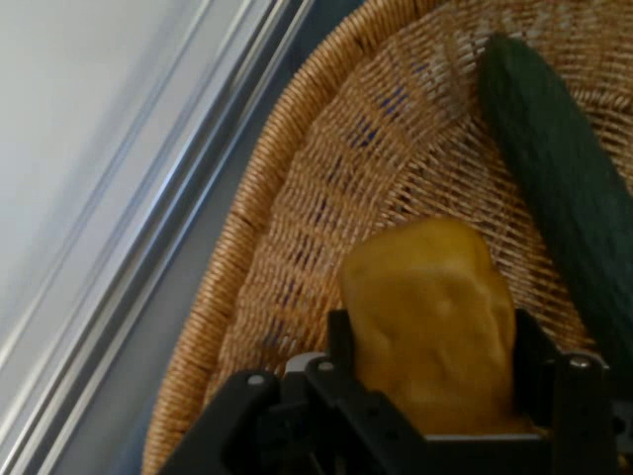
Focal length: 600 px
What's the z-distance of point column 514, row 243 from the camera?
Its depth is about 29.5 centimetres.
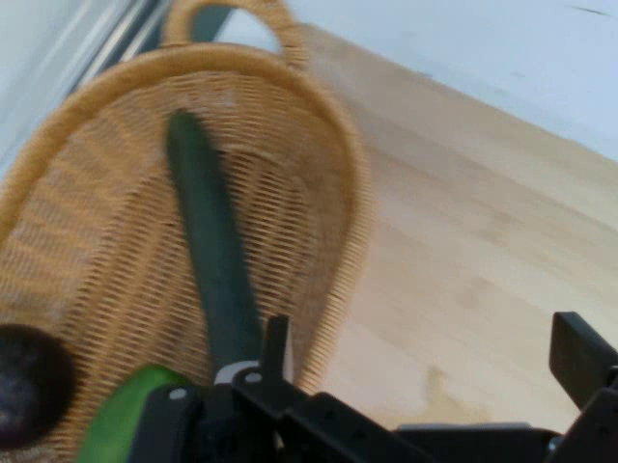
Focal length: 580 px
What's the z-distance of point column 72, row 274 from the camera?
Its depth is about 44.7 centimetres.
